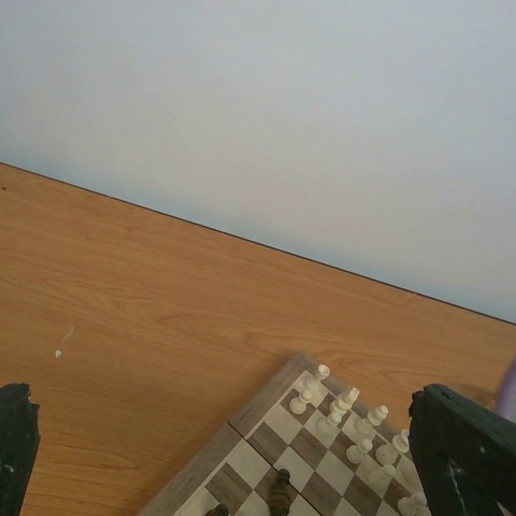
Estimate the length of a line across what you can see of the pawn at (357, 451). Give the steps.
Physical size ≈ 2.7 cm
Endpoints: (349, 460), (369, 440)
Size in pixels = √((369 - 349)² + (460 - 440)²) = 28 px
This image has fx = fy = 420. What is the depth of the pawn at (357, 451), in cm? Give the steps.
Distance from the camera = focal length × physical size / size in pixels = 420 × 2.7 / 28 = 40.5 cm
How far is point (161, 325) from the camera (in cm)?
48.1
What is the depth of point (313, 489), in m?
0.364
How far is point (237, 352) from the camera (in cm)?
48.8
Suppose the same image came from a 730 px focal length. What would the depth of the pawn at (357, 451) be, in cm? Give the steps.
Distance from the camera = focal length × physical size / size in pixels = 730 × 2.7 / 28 = 70.4 cm
